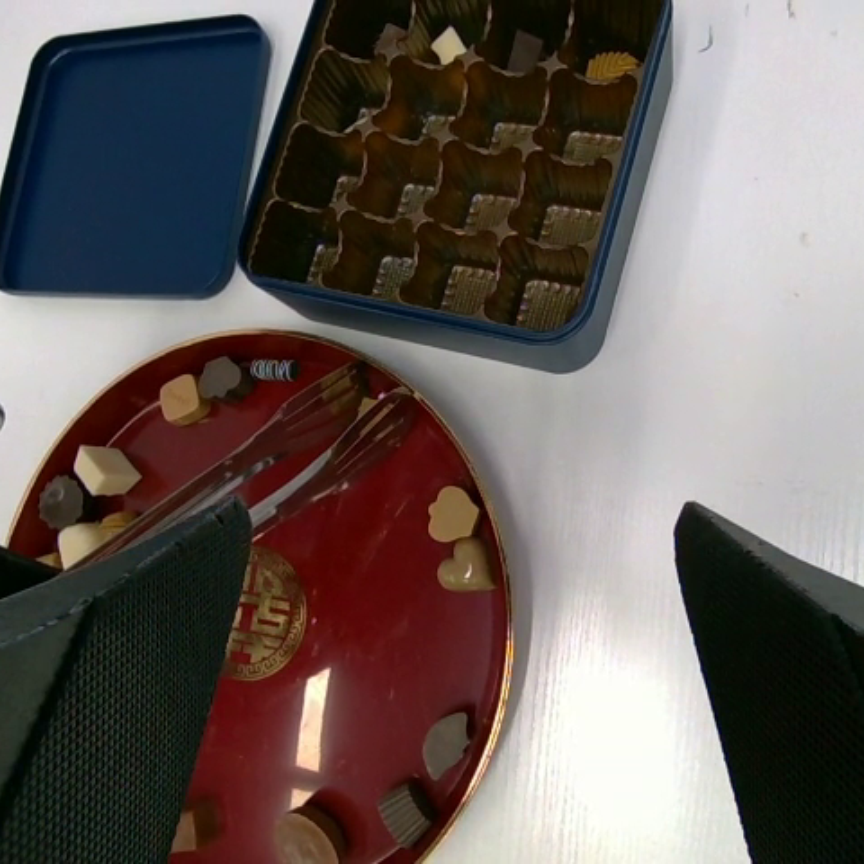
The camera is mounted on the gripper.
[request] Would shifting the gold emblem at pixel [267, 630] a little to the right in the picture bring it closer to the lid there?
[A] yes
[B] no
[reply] B
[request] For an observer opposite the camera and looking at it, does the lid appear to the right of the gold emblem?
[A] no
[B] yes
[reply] B
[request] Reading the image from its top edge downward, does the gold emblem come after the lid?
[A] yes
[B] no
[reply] A
